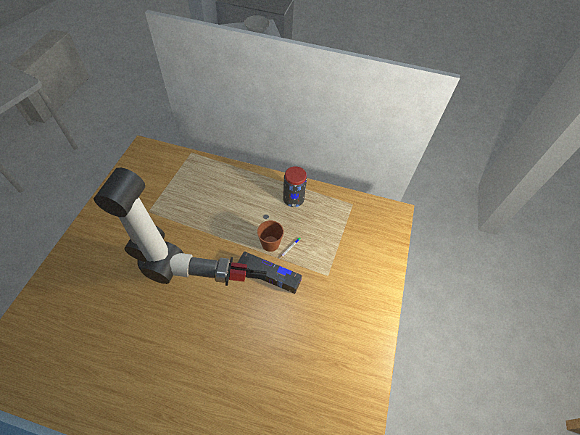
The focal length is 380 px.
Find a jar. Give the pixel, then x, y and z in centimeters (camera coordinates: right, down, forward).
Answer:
[294, 186], at (1.5, -9.9, 120.8)

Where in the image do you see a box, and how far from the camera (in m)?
(274, 272), 1.123 m

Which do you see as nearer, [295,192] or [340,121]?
[295,192]

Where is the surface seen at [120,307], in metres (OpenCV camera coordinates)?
(-0.488, 0.260, 1.084)

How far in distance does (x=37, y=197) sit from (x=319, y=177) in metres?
1.537

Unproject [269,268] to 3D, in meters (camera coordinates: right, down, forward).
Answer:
(-0.062, 0.154, 1.129)

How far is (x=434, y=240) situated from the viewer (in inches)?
78.72

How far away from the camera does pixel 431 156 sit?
2342 mm

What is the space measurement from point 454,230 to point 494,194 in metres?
0.267

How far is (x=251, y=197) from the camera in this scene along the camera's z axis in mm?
1323

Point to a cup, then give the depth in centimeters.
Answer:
[270, 235], 122.9 centimeters

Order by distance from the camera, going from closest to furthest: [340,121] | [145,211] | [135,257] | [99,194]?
[99,194]
[145,211]
[135,257]
[340,121]

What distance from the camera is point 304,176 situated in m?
1.209

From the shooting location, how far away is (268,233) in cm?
121.9

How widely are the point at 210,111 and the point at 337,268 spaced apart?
3.005 feet

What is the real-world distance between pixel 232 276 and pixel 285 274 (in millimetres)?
198

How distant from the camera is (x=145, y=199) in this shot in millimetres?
1300

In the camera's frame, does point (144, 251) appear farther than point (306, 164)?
No

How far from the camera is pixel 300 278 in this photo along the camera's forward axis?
3.661ft

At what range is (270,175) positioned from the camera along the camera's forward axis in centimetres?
138.3
